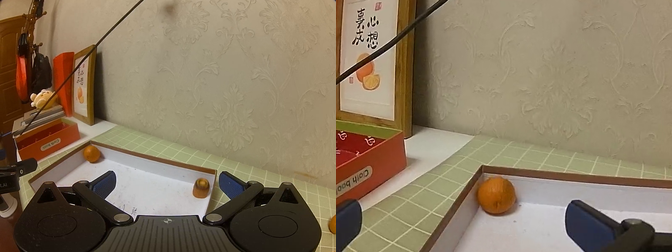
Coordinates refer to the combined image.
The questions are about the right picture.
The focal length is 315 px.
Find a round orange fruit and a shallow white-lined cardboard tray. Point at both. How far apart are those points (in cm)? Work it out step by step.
Round orange fruit: at (495, 196), depth ≈ 34.9 cm
Shallow white-lined cardboard tray: at (608, 183), depth ≈ 33.8 cm
Gap in the image plane ≈ 13.5 cm
Depth gap = 34.9 - 33.8 = 1.1 cm
Straight-line distance = sqrt(gap in the image plane^2 + depth gap^2) = sqrt(13.5^2 + 1.1^2) = 13.5 cm
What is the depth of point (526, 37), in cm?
52.4
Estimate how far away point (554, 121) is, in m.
0.541
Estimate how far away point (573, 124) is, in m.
0.525
